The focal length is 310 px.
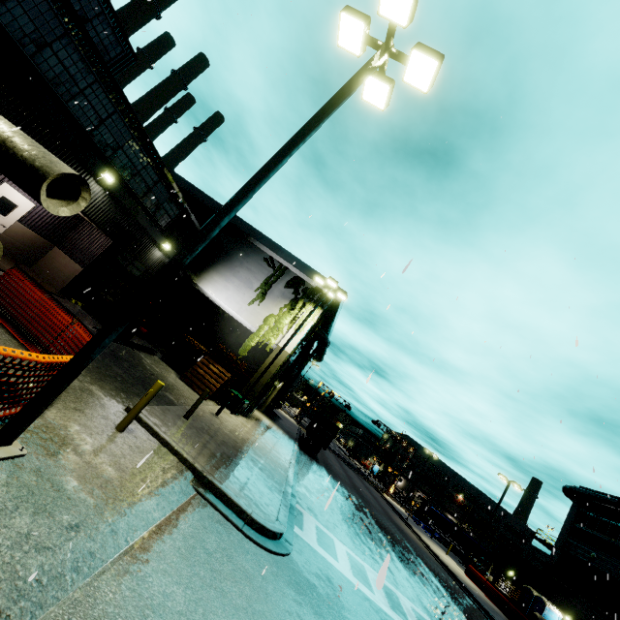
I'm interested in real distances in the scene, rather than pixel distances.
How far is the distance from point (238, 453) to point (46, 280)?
12.4m

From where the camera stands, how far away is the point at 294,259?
22.2 m

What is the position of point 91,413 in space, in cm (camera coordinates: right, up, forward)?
(-488, -230, 692)

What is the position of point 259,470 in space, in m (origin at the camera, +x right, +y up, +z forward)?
(-1.91, -6.02, 11.64)

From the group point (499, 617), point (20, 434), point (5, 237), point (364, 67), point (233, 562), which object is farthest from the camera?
point (499, 617)

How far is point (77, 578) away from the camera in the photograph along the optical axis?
3570mm

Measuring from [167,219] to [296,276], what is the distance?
9246mm

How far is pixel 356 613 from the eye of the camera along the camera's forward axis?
7641 mm

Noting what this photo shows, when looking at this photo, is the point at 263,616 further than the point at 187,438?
No

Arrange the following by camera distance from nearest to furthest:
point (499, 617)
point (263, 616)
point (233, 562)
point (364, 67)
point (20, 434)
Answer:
point (20, 434) → point (263, 616) → point (233, 562) → point (364, 67) → point (499, 617)

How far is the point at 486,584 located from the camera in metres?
26.4

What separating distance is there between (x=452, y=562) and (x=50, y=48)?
1799 inches

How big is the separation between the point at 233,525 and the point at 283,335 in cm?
1471

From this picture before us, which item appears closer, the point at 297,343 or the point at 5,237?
the point at 5,237

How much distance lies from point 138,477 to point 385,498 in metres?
47.0

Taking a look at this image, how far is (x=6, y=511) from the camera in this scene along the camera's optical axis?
3561mm

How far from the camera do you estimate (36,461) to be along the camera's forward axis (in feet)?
14.9

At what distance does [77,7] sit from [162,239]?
9.81m

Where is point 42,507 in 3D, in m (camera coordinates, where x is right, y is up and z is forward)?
(-3.40, -2.50, 3.93)

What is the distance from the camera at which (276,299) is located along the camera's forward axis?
73.2 ft

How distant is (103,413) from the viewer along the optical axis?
731 cm

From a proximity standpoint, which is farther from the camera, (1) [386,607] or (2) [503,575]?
(2) [503,575]

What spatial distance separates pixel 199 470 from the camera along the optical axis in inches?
310
